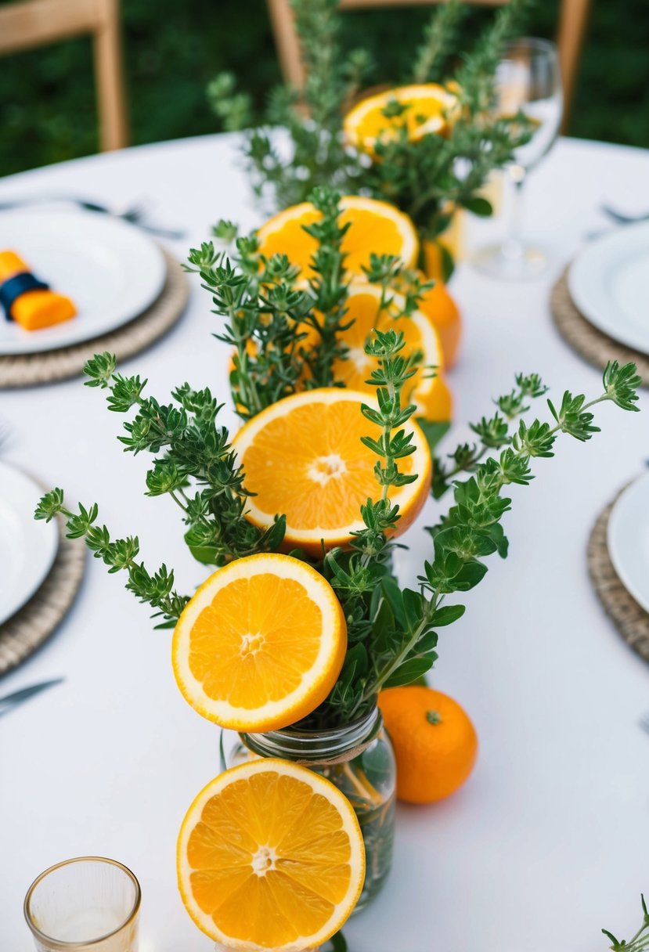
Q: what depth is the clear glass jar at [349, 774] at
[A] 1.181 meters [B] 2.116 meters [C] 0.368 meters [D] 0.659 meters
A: [D]
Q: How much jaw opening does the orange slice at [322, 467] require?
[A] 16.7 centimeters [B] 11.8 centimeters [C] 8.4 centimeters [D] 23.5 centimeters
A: [C]
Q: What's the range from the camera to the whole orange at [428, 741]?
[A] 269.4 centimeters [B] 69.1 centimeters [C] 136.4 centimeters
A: [B]
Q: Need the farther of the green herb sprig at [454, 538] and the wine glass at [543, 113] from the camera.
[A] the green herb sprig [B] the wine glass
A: [B]
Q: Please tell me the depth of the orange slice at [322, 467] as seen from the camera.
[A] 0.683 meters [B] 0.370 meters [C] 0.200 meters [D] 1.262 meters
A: [A]
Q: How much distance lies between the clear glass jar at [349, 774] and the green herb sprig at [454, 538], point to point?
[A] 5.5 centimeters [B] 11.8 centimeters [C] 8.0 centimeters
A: [B]
